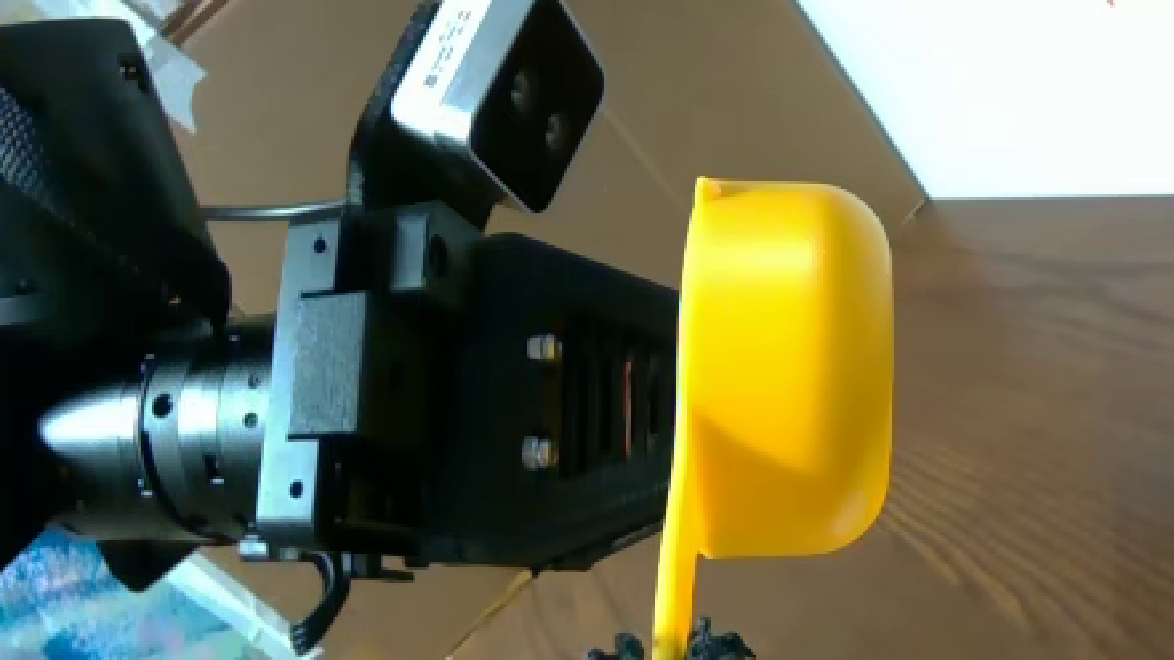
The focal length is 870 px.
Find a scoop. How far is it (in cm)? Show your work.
Position in the image: (783, 411)
Edge pixels: (677, 434), (889, 452)
Apparent span = sqrt((889 - 677)^2 + (452 - 434)^2) = 213 px
Real span ≈ 2.8 cm
Depth = focal length * real span / apparent span = 870 * 2.8 / 213 = 11.4 cm
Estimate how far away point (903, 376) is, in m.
0.721
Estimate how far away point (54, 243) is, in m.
0.180
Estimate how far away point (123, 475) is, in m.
0.193
